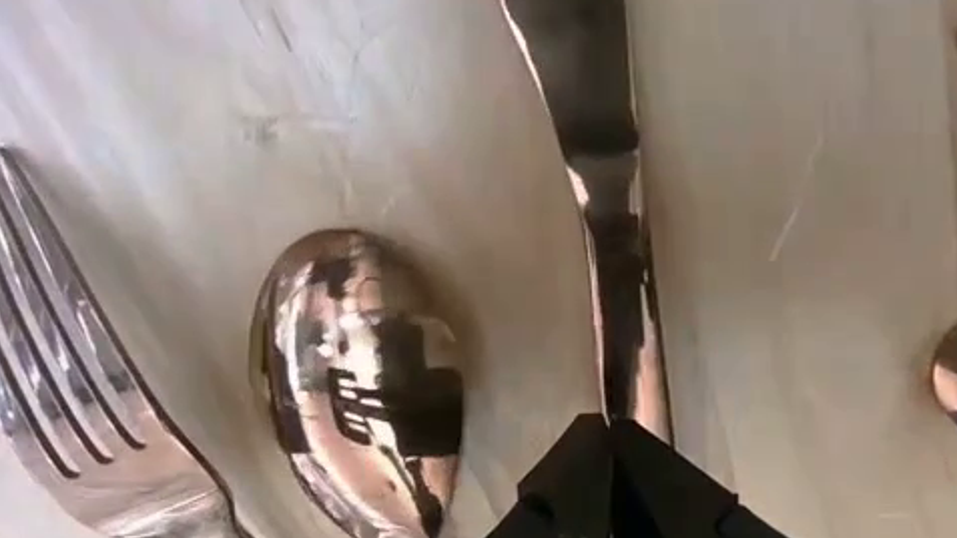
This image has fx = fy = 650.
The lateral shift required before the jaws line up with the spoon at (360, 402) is 4.1 cm to the left.
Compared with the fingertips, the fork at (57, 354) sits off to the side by 8.6 cm to the left.
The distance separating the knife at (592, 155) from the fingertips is 4.9 cm.
